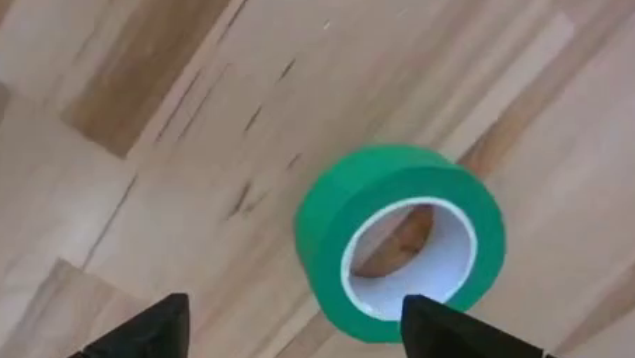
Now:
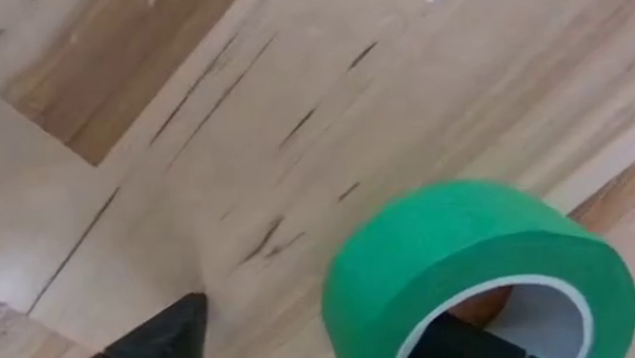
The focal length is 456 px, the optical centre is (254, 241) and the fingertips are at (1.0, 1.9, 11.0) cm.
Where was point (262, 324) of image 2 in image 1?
[247, 263]
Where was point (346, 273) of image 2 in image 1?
[303, 219]
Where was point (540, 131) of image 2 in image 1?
[422, 106]
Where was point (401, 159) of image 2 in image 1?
[326, 134]
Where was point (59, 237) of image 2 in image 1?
[101, 211]
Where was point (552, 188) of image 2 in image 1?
[442, 143]
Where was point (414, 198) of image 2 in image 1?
[338, 160]
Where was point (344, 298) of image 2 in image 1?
[304, 236]
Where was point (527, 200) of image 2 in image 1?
[419, 151]
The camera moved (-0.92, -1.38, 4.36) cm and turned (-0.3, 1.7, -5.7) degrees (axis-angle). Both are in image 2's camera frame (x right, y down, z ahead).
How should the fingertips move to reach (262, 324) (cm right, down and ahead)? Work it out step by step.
Same point in image 1: (247, 263)
Lens distortion: small
With the camera's turn undone = (247, 263) rotated by (0.3, -1.7, 5.7) degrees = (231, 259)
Shift in y = 259 − 324 = -65 px
Pixels from centre = 259 − 241 = 18 px
Depth = (focal length × move down − pixels from centre × move ahead) / shift = (456 × (-1.38) − 18 × 4.36) / (-65) = (-629.28 − 78.48) / (-65) = -707.76 / (-65) = 10.9 cm
Right of the camera = (x − centre x) × depth / focal length = (262 − 254) × 10.9 / 456 = 0.2 cm
Down from the camera = (y − centre y) × depth / focal length = (324 − 241) × 10.9 / 456 = 2.0 cm
Offset = (right, down, depth) − fingertips = (0.2, 2.0, 10.9) − (1.0, 1.9, 11.0) = (-0.8, 0.1, -0.1) cm
Between the fingers? yes
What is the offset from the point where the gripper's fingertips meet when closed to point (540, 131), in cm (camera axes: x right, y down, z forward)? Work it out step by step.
Same point in image 1: (422, 106)
Lens distortion: small
With the camera's turn undone = (422, 106) rotated by (0.3, -1.7, 5.7) degrees = (420, 121)
Shift in x = 420 − 540 = -120 px
Pixels from centre = 420 − 254 = 166 px
Depth = (focal length × move right − pixels from centre × move ahead) / shift = (456 × (-0.92) − 166 × 4.36) / (-120) = (-419.52 − 723.76) / (-120) = -1143.28 / (-120) = 9.5 cm
Right of the camera = (x − centre x) × depth / focal length = (540 − 254) × 9.5 / 456 = 6.0 cm
Down from the camera = (y − centre y) × depth / focal length = (131 − 241) × 9.5 / 456 = -2.3 cm
Offset = (right, down, depth) − fingertips = (6.0, -2.3, 9.5) − (1.0, 1.9, 11.0) = (5.0, -4.2, -1.5) cm
Between the fingers? no
